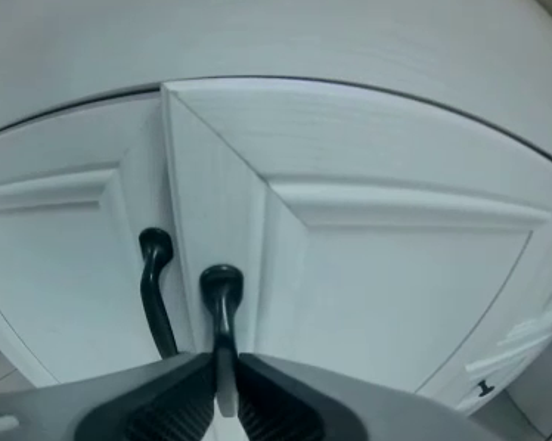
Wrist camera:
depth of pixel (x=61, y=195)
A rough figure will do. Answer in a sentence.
Pixel (x=61, y=195) has a depth from the camera of 8 cm.
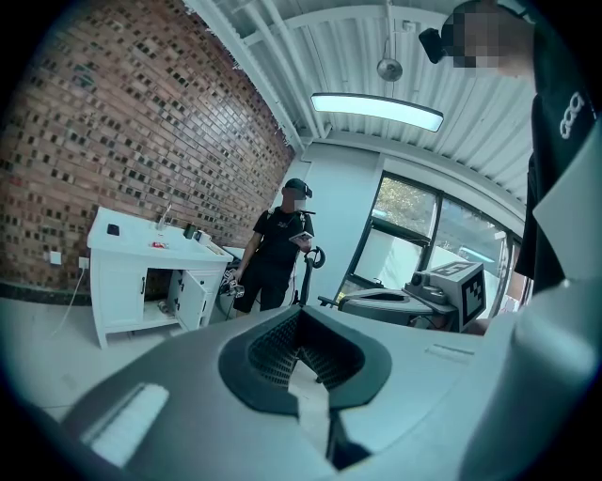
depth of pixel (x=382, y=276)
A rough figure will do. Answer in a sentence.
Pixel (x=382, y=276) has a depth from the camera of 175 cm.
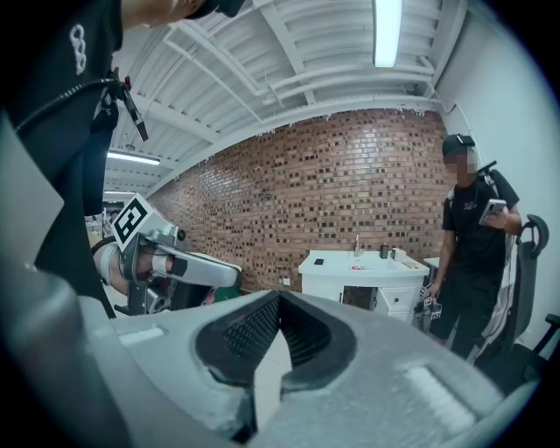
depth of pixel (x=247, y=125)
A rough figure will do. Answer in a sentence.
Pixel (x=247, y=125) has a depth from the camera of 195 cm.
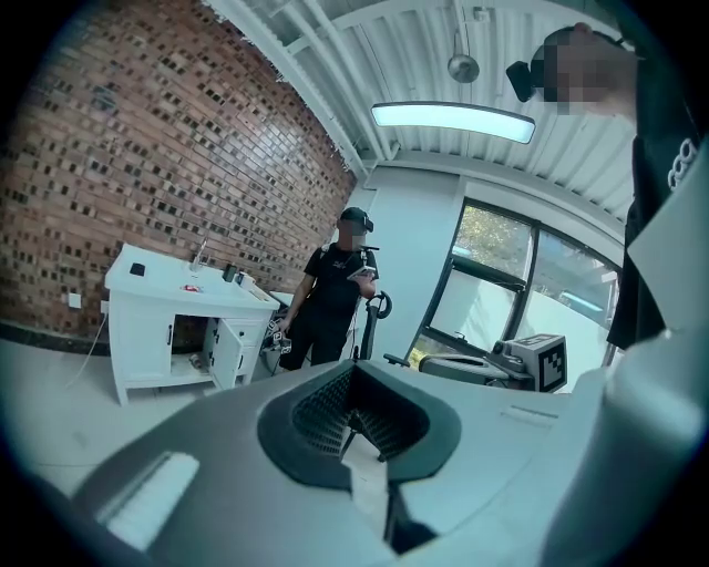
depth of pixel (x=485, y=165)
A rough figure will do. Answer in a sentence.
Pixel (x=485, y=165) has a depth from the camera of 137 cm.
